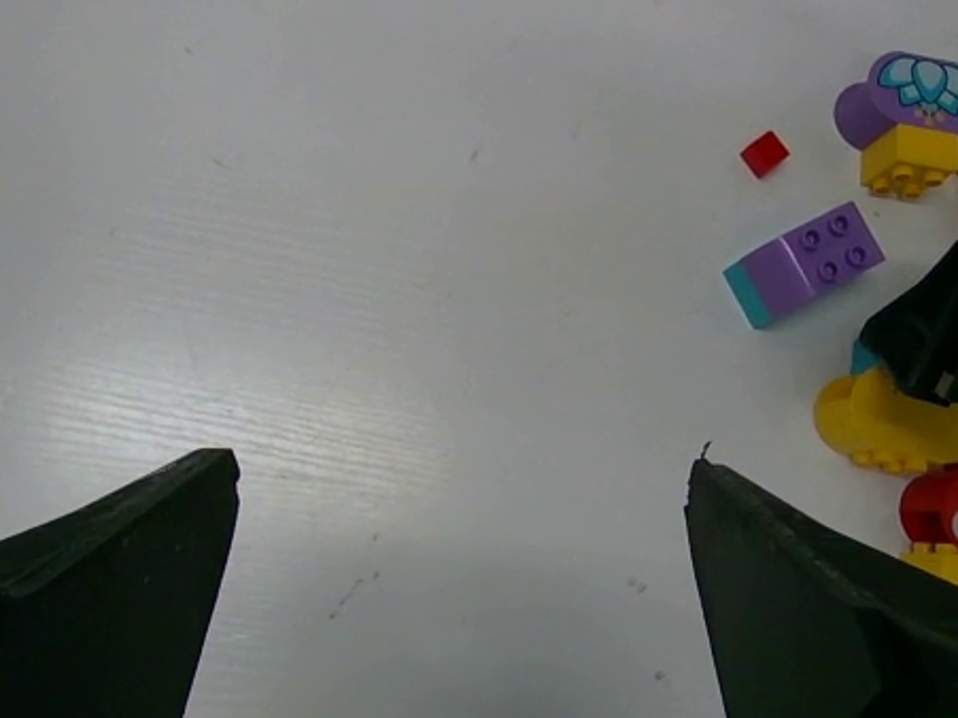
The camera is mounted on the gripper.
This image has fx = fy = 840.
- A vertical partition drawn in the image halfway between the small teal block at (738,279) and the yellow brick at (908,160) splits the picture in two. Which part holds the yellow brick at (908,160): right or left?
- right
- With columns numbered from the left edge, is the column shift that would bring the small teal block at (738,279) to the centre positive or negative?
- negative
